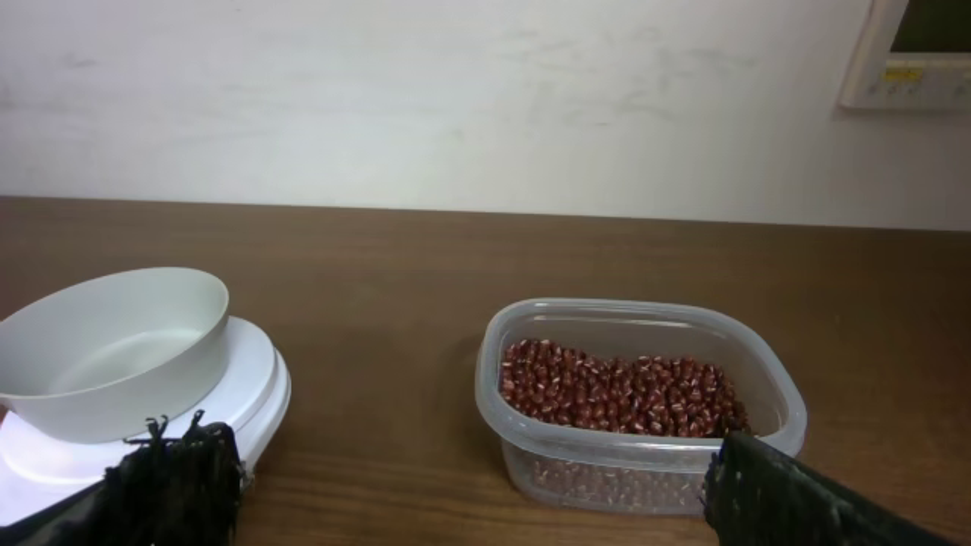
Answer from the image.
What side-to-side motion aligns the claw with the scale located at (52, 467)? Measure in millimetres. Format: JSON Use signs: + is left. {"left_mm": 217}
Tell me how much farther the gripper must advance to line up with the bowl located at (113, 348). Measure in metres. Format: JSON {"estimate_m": 0.195}
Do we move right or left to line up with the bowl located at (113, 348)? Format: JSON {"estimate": "left"}
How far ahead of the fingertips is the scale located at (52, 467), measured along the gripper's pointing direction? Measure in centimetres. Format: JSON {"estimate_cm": 11.0}
